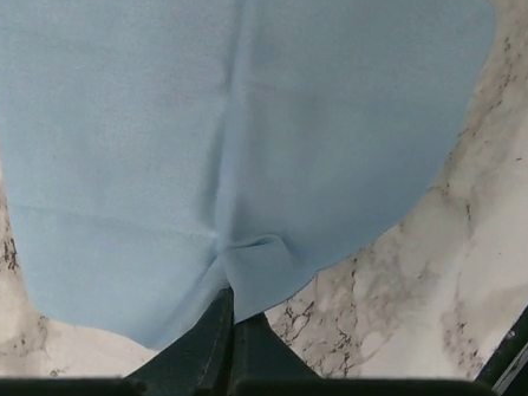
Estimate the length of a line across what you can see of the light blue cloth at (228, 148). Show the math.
Actual size ≈ 13.7 cm
Opposite edges: (0, 148), (450, 148)
Apparent size = 450 - 0 = 450 px
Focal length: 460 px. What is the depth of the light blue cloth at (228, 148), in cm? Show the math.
Distance from the camera = focal length · actual size / apparent size = 460 · 13.7 / 450 = 14.0 cm
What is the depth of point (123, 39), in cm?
12.3
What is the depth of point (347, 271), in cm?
15.7
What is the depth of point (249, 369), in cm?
8.2
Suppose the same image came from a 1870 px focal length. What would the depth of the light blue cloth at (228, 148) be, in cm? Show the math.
Distance from the camera = focal length · actual size / apparent size = 1870 · 13.7 / 450 = 56.9 cm
